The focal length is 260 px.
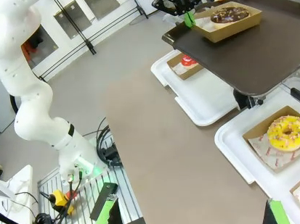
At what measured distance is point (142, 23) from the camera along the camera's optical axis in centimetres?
387.9

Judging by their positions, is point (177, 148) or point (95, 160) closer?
point (177, 148)

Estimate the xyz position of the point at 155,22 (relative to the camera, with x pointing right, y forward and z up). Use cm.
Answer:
(6.4, 366.5, 129.3)

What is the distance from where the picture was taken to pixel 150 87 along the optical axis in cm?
98.3

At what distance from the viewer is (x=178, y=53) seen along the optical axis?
989 mm

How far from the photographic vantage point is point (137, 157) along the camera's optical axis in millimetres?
774

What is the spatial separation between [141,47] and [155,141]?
267.6 centimetres

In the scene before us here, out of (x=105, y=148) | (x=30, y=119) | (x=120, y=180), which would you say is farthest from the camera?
(x=105, y=148)

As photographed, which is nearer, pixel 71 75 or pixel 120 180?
pixel 120 180

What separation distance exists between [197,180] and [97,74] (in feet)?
9.711

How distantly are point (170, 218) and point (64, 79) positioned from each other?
3.655 metres

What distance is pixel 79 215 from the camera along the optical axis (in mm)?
930

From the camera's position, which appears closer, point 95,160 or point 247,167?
point 247,167

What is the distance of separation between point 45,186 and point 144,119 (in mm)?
641

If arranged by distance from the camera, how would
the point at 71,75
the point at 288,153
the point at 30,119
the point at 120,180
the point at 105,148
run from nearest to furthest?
the point at 288,153, the point at 30,119, the point at 120,180, the point at 105,148, the point at 71,75

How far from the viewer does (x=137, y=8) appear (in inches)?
161.25

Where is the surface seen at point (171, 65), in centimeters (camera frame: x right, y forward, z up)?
(8.0, 99.2, 17.7)

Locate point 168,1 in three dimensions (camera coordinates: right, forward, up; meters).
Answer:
(0.036, 0.554, 0.247)

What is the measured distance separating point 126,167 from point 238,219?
1.230 feet

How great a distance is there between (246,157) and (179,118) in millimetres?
270

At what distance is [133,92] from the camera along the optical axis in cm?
102.2

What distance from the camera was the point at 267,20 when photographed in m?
0.540

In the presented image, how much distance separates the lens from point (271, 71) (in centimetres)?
41.9
